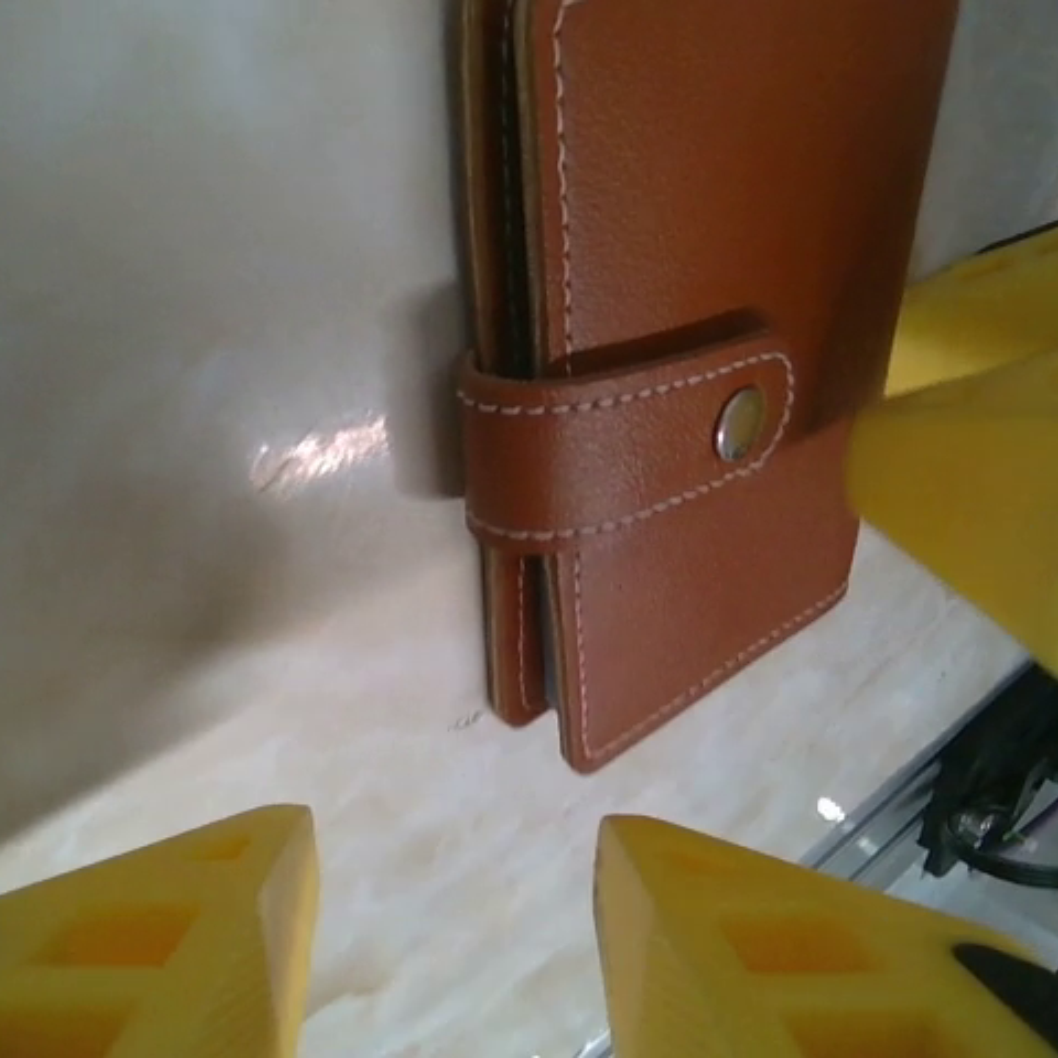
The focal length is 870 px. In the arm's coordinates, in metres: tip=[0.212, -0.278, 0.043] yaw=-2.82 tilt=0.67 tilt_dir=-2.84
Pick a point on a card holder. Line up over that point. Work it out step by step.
Card holder: pixel (697, 170)
Spot straight below the gripper: (316, 713)
Offset right in the picture ≈ 0.044 m
Offset up in the picture ≈ 0.065 m
Picture right, in the arm's axes = (cos(yaw), sin(yaw)) = (cos(-2.82), sin(-2.82)) = (-0.949, -0.316)
Picture up, in the arm's axes = (-sin(yaw), cos(yaw)) = (0.316, -0.949)
Move = offset right × picture right + offset up × picture up = 0.044 × (-0.949, -0.316) + 0.065 × (0.316, -0.949) = (-0.021, -0.076) m
Goal = tip + move = (0.212, -0.278) + (-0.021, -0.076) = (0.191, -0.354) m
Distance to move = √((-0.021)² + (-0.076)²) = 0.079 m
Lined up before the move (within 0.02 m)? 0.079 ≥ 0.02, so no
